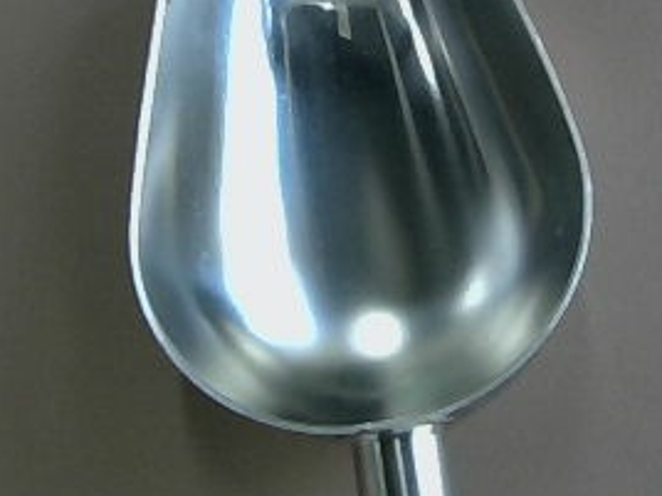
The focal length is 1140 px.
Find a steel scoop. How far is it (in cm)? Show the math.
Location: (364, 196)
Edge pixels: (132, 255), (561, 306)
Apparent size = √((561 - 132)² + (306 - 255)²) = 432 px
Physical size ≈ 9.1 cm
Depth = focal length × physical size / apparent size = 1140 × 9.1 / 432 = 24.0 cm
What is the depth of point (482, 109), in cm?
26.0
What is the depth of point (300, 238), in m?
0.25
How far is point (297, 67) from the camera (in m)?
0.27
